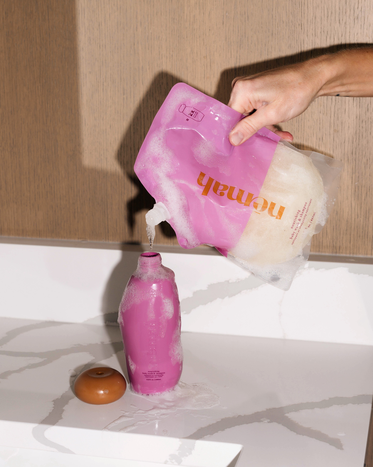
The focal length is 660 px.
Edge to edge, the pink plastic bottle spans 7 cm.
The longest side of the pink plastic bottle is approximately 17 cm.
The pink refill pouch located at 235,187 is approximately 17 cm in width.
